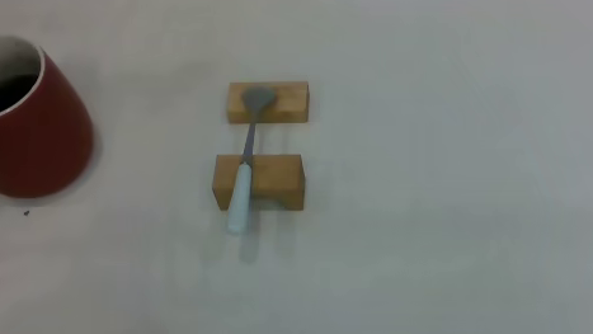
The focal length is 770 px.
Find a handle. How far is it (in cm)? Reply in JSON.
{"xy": [240, 198], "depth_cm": 51.7}
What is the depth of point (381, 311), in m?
0.51
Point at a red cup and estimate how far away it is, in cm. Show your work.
Pixel: (26, 150)
Endpoints: (23, 40), (23, 197)
Apparent size = 197 - 40 = 157 px
Real size: about 10.9 cm
Distance = focal length * real size / apparent size = 770 * 10.9 / 157 = 53.5 cm
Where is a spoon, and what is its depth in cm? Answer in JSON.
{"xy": [257, 97], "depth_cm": 58.8}
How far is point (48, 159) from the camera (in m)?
0.54
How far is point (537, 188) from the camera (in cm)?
55.0
